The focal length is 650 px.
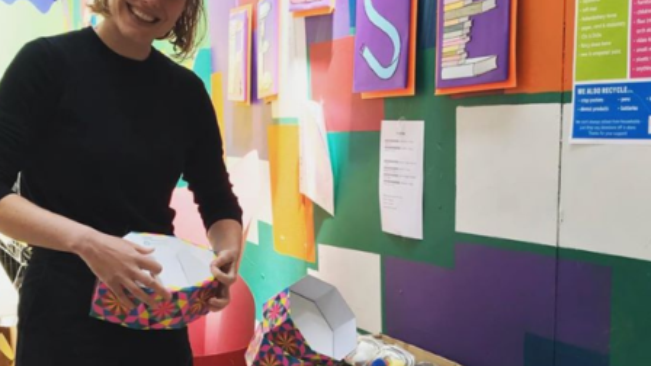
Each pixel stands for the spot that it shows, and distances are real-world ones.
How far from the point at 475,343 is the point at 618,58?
2.39ft

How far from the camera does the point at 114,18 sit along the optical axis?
3.86 ft

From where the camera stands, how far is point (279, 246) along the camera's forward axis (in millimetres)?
2368

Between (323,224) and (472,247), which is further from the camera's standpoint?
(323,224)

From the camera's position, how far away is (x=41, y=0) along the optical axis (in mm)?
5190

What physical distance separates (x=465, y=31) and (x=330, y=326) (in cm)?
79

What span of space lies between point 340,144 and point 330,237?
11.8 inches

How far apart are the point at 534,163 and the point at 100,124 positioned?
2.76ft

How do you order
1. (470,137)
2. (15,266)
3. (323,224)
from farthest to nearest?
(15,266) → (323,224) → (470,137)

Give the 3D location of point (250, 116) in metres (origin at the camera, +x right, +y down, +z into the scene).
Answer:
(-0.30, -0.27, 2.60)

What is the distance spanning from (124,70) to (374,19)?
2.52 feet

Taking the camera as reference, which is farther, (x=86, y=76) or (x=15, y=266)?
(x=15, y=266)

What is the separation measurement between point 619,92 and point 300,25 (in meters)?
1.22

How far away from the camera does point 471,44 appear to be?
142cm

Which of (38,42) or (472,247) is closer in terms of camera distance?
(38,42)

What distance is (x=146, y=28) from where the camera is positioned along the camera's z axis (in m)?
1.17

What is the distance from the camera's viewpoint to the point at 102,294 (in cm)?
104

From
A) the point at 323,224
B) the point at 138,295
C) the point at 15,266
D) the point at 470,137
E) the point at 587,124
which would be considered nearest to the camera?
the point at 138,295

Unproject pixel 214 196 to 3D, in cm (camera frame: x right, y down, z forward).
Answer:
(-23, 3, 137)

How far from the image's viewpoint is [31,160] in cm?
110

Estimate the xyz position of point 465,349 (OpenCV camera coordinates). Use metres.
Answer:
(0.34, 0.40, 1.54)

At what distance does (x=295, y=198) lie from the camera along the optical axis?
223 cm

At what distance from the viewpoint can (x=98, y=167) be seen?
110 cm
